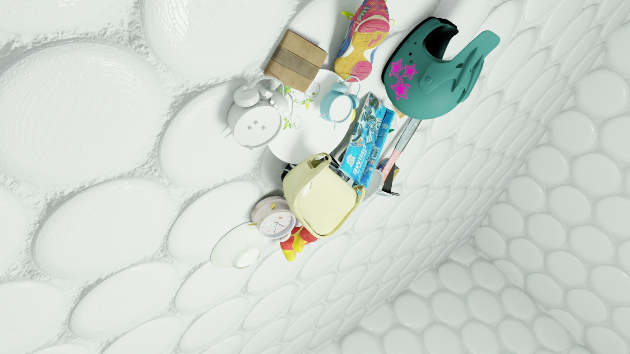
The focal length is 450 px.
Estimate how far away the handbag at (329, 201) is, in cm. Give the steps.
Opposite edges: (292, 168), (346, 220)
Actual size ≈ 18.7 cm
Size in pixels = √((346 - 292)² + (220 - 168)²) = 75 px
Distance = focal length × actual size / size in pixels = 450 × 18.7 / 75 = 112.2 cm
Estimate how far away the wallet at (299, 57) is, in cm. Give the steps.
Opposite edges: (308, 40), (283, 84)
Actual size ≈ 10.1 cm
Size in pixels = √((308 - 283)² + (84 - 40)²) = 51 px
Distance = focal length × actual size / size in pixels = 450 × 10.1 / 51 = 89.1 cm
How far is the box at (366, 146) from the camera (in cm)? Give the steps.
Opposite edges: (383, 104), (352, 186)
Actual size ≈ 23.5 cm
Size in pixels = √((383 - 352)² + (186 - 104)²) = 88 px
Distance = focal length × actual size / size in pixels = 450 × 23.5 / 88 = 120.2 cm
